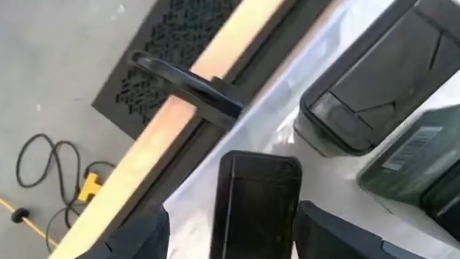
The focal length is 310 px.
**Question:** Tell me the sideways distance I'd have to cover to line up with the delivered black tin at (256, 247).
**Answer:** 0.010 m to the right.

